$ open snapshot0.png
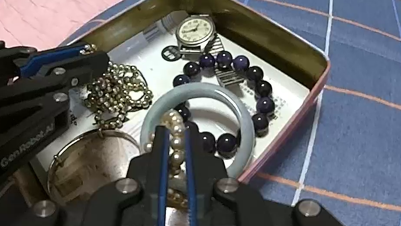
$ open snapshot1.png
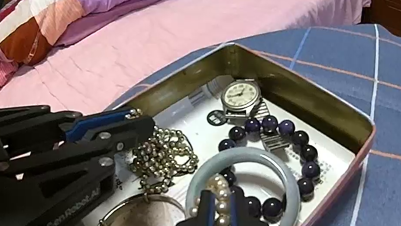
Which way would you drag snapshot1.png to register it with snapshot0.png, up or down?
up

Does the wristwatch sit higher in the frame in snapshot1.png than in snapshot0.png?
no

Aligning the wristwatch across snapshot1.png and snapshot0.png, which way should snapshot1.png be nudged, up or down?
up

